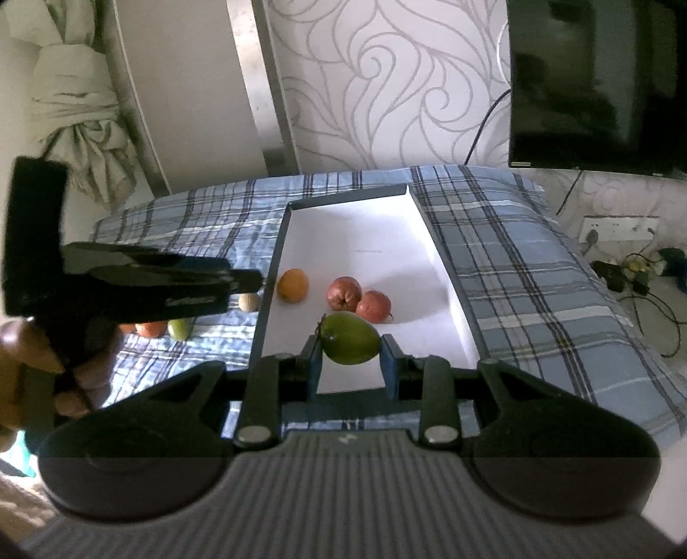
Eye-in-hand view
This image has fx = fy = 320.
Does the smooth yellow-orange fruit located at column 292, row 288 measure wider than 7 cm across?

No.

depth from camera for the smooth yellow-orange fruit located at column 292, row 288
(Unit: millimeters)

About 320 mm.

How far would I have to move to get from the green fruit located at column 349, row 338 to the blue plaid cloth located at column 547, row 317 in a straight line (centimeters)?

About 23.0 cm.

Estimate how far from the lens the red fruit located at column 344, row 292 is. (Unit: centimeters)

About 29.2 cm.

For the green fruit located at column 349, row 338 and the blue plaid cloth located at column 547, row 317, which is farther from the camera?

The blue plaid cloth.

